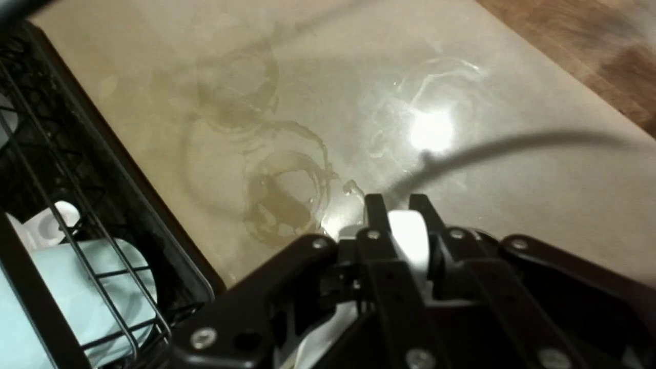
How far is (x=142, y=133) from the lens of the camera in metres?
0.318

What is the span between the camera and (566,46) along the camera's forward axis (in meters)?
1.006

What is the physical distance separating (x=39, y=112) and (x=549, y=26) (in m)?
1.155

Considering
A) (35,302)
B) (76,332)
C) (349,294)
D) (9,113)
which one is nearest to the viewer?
(349,294)

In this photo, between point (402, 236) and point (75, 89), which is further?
point (75, 89)

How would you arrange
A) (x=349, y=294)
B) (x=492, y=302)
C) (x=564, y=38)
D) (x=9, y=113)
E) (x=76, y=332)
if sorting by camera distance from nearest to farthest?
1. (x=492, y=302)
2. (x=349, y=294)
3. (x=76, y=332)
4. (x=9, y=113)
5. (x=564, y=38)

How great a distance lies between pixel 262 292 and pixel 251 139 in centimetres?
20.0

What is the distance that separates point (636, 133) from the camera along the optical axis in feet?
0.661

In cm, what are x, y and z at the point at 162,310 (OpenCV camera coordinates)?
(-12.6, 9.3, 28.1)

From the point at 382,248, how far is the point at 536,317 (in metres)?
0.048

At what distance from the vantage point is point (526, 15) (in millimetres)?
1042

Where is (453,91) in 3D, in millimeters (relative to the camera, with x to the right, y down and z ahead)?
(77, -59, 235)

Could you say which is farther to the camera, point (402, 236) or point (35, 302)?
point (35, 302)

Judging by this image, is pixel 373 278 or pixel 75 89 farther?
pixel 75 89

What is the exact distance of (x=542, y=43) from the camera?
3.367 feet

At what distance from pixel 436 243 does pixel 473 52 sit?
154mm

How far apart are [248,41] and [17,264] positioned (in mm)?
205

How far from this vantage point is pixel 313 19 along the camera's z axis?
272 mm

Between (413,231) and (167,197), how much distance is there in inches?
9.23

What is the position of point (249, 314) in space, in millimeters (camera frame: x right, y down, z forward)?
(-19, 31, 89)

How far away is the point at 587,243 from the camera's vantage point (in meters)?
0.207

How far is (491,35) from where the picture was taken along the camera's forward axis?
0.230m

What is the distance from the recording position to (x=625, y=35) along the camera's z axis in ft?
3.149
